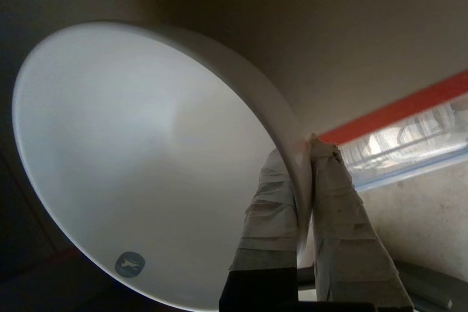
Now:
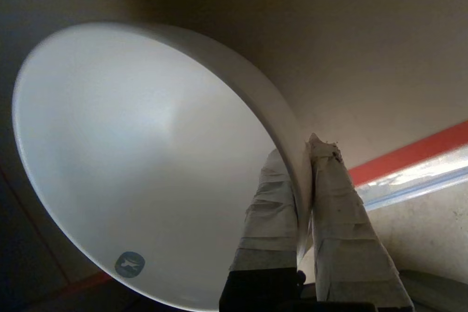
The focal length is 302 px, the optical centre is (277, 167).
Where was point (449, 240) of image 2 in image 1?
[435, 232]
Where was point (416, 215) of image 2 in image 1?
[404, 207]
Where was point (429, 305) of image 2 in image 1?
[412, 291]
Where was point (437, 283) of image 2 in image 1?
[421, 273]
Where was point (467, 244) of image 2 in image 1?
[452, 237]
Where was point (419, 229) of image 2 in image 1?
[406, 221]
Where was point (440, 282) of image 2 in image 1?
[423, 272]
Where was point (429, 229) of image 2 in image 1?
[416, 221]
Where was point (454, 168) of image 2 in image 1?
[440, 152]
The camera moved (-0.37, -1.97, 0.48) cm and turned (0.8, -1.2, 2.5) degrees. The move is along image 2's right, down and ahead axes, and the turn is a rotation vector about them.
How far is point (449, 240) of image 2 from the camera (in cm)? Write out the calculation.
Same point in image 1: (435, 232)
Lens distortion: small
Without the rotation = (435, 232) rotated by (-0.8, 1.2, -2.5) degrees = (446, 230)
Shift in y = 230 - 240 = -10 px
Pixels from centre = 230 - 167 = 63 px
Depth = (focal length * move down - pixels from centre * move ahead) / shift = (302 * (-1.97) - 63 * 0.48) / (-10) = (-594.94 - 30.24) / (-10) = -625.18 / (-10) = 62.5 cm
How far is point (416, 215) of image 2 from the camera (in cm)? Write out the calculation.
Same point in image 1: (404, 207)
Lens distortion: small
Without the rotation = (404, 207) rotated by (-0.8, 1.2, -2.5) degrees = (413, 206)
Shift in y = 206 - 215 = -9 px, too small to triangulate
Depth: about 63.4 cm
